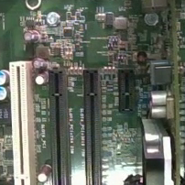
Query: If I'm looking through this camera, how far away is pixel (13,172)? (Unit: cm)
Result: 23.1
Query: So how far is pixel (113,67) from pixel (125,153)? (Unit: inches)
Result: 2.1
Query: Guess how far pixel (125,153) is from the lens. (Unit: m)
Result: 0.223
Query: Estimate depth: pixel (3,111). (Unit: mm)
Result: 225
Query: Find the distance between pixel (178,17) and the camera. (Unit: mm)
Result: 210
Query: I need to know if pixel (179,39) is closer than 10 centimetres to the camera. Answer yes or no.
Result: No.
